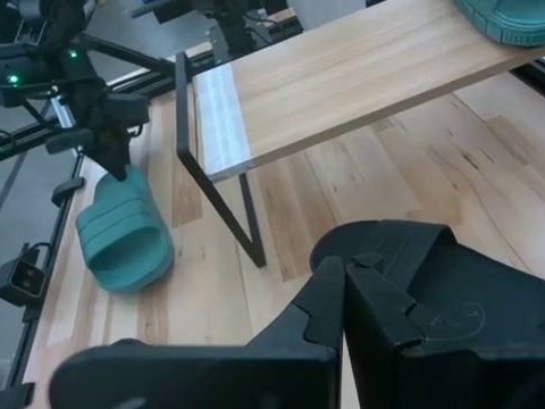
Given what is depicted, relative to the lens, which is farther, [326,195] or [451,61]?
[326,195]

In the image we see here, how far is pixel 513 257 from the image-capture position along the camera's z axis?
1.075ft

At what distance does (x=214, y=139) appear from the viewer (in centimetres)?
35.3

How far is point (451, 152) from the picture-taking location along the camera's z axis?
0.435m

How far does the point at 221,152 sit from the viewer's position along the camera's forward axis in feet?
1.103

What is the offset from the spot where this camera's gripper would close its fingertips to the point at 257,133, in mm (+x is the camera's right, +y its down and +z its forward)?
(-34, -84, 231)

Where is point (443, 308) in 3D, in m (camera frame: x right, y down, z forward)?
(0.145, 0.088, 0.299)

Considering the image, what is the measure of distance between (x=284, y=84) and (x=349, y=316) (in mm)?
330

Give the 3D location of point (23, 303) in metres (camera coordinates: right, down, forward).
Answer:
(-0.316, 0.127, 0.497)

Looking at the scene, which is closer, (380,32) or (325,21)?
(380,32)

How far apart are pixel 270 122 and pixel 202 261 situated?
205mm

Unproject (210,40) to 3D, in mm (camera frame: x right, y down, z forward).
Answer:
(-139, -375, 861)

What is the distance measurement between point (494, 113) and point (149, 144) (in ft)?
1.827

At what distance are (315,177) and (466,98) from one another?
0.783 ft

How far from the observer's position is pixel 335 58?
15.08 inches

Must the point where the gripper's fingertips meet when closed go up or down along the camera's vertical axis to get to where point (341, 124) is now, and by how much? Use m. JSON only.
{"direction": "up", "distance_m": 0.088}

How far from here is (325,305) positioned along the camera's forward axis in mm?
73

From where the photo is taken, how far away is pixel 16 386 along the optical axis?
425 millimetres

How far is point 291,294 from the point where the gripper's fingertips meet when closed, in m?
0.290

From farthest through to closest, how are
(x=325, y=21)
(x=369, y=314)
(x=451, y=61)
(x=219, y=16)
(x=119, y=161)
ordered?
(x=219, y=16) → (x=325, y=21) → (x=119, y=161) → (x=451, y=61) → (x=369, y=314)

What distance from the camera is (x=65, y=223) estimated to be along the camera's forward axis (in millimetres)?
612

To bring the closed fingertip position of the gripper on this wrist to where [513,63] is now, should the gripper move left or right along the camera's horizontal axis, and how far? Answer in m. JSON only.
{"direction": "right", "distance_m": 0.185}

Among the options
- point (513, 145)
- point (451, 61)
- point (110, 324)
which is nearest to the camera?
point (451, 61)

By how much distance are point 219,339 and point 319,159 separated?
264 millimetres

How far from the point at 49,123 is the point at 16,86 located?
1.236ft

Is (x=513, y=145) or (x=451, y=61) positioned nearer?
(x=451, y=61)

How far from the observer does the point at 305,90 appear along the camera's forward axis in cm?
36.0
